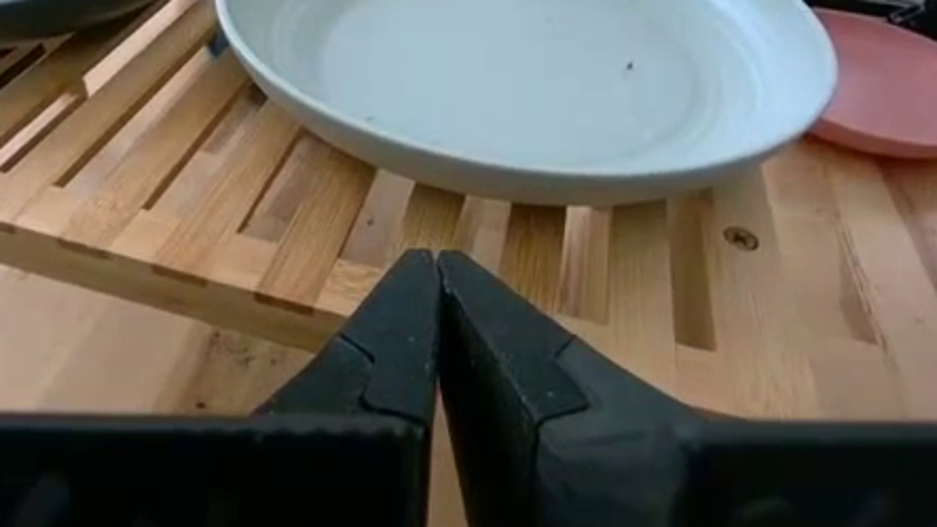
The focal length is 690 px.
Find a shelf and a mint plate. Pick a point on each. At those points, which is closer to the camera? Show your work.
Shelf: at (229, 202), depth ≈ 18.2 cm
Mint plate: at (523, 30), depth ≈ 25.1 cm
Depths: 18.2 < 25.1
Closer: shelf
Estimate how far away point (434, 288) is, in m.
0.089
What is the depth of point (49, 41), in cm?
23.8
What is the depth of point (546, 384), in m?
0.064
